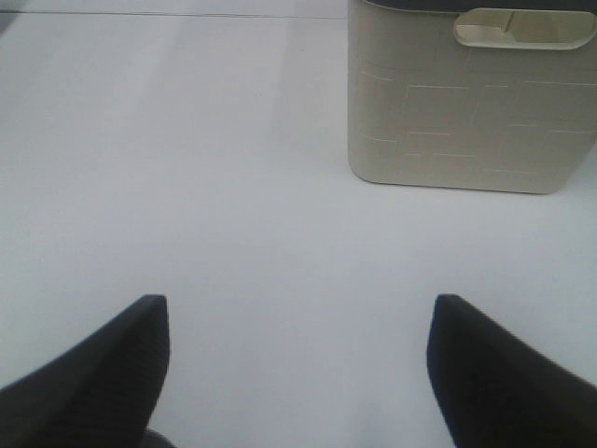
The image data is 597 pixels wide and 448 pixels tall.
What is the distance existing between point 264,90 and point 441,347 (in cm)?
51.1

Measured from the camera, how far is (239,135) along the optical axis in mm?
530

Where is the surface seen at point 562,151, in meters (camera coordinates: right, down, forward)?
(0.232, -0.049, 0.414)

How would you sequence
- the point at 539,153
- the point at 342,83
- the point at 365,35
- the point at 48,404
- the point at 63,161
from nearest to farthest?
the point at 48,404 < the point at 365,35 < the point at 539,153 < the point at 63,161 < the point at 342,83

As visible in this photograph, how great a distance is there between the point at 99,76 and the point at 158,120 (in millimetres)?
126

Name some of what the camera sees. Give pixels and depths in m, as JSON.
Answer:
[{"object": "beige bin", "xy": [466, 122], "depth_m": 0.400}, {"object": "cut-out handle", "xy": [518, 27], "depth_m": 0.588}]

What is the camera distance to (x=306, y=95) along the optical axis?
57.7 centimetres

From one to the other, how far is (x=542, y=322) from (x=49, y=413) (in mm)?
400

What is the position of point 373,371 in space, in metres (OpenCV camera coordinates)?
(0.057, 0.126, 0.360)

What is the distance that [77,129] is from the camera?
536 mm

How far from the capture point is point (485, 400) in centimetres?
9.1

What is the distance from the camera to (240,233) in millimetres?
443

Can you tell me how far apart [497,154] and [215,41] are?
0.415 metres

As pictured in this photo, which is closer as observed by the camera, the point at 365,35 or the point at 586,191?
the point at 365,35

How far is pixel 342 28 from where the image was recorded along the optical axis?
67.4cm

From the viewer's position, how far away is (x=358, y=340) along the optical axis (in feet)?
1.233

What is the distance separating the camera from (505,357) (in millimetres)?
87
